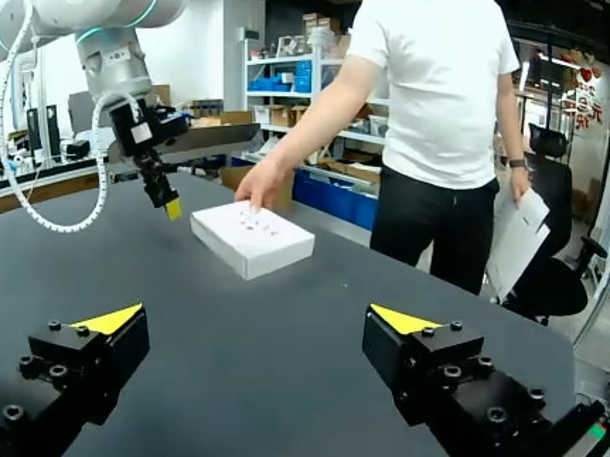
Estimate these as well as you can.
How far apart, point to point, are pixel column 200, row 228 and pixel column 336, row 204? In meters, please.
~2.17 meters
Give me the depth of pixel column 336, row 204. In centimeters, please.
~264 centimeters
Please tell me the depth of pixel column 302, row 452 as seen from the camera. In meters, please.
~0.21 meters
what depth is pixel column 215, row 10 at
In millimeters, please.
~3046 millimeters
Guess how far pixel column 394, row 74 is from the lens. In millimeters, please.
~609 millimeters
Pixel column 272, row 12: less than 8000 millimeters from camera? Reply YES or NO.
YES
